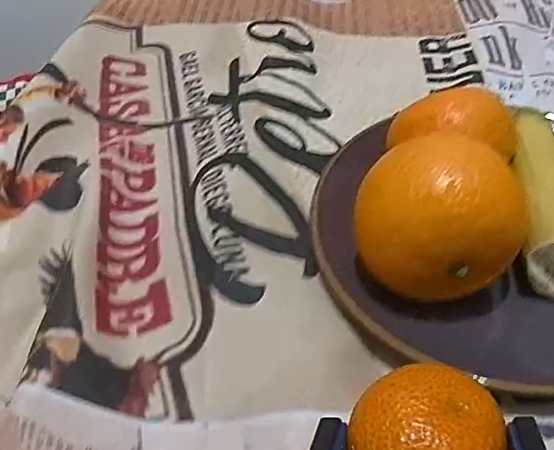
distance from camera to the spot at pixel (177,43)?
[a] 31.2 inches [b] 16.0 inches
[b]
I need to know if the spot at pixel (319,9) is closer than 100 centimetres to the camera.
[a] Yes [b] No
[a]
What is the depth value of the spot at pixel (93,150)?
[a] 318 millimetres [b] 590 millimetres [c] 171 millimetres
[a]
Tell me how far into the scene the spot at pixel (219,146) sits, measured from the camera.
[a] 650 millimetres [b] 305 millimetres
[b]
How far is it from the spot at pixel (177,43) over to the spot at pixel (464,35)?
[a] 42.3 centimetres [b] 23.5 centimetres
[b]
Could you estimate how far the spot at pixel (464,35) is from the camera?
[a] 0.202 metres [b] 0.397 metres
[b]
